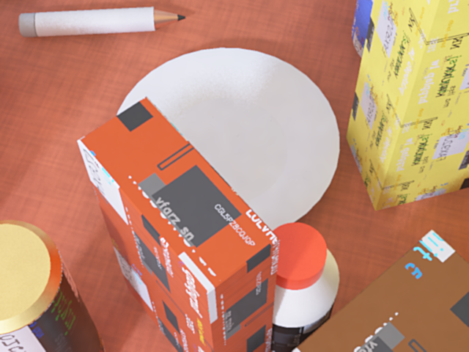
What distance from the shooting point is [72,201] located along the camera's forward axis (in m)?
0.512

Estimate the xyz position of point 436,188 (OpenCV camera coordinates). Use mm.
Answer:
(125, 7, 500)

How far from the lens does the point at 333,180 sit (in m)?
0.517

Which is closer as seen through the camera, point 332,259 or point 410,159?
point 332,259

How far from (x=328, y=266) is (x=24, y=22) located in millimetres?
296

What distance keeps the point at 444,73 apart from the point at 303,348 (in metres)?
0.148

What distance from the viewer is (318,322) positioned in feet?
1.354

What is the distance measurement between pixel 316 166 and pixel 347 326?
0.139 meters

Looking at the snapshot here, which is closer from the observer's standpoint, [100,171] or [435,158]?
[100,171]

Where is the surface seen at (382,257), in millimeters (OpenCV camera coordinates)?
(90, 50, 490)

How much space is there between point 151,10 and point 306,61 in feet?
0.377

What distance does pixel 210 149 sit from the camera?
525 millimetres

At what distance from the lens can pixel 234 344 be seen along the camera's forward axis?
37.8 cm

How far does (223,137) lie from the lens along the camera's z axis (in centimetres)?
52.9

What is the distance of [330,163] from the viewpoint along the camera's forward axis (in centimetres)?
50.4

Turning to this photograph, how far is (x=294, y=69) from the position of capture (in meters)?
0.540

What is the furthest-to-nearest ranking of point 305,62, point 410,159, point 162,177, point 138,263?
point 305,62 > point 410,159 > point 138,263 > point 162,177
